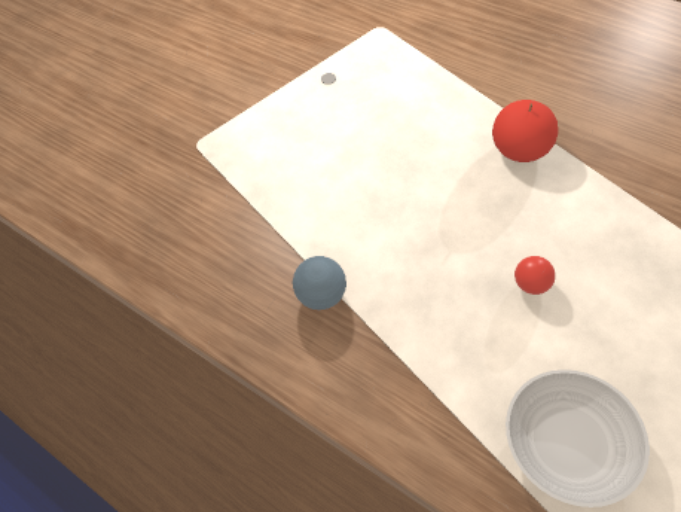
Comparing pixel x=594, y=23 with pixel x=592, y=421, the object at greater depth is pixel x=594, y=23.
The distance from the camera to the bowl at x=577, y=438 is 60.3 cm.
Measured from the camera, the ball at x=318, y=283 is 64.7 cm away.
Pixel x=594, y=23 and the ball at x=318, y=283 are 55.7 cm apart.
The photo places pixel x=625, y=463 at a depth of 58.2 cm.
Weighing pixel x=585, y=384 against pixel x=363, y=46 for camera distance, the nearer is pixel x=585, y=384.
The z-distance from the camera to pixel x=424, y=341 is 66.4 cm.
